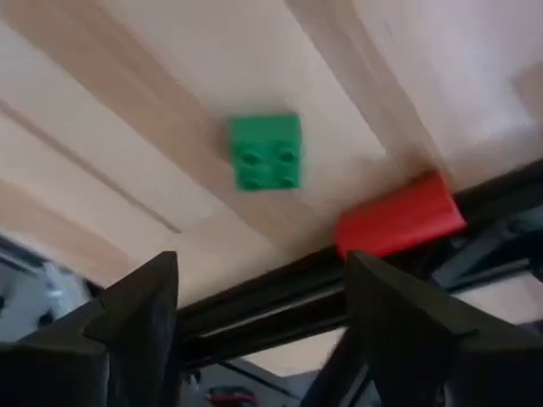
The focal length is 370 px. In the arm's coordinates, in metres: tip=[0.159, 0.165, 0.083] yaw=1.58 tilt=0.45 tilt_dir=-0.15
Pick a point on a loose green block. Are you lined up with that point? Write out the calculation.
Loose green block: at (266, 153)
Spot straight below the gripper: (259, 107)
Offset right in the picture ≈ 0.004 m
Offset up in the picture ≈ -0.015 m
Picture right, in the arm's axes = (cos(yaw), sin(yaw)) = (cos(1.58), sin(1.58)) = (-0.009, 1.000)
Picture up, in the arm's axes = (-sin(yaw), cos(yaw)) = (-1.000, -0.009)
Move = offset right * picture right + offset up * picture up = 0.004 * (-0.009, 1.000) + (-0.015) * (-1.000, -0.009) = (0.015, 0.004) m
Target = tip + move = (0.159, 0.165) + (0.015, 0.004) = (0.174, 0.169) m
Distance to move = sqrt(0.015^2 + 0.004^2) = 0.016 m
Lined up (within 0.02 m)? 0.016 < 0.02, so yes
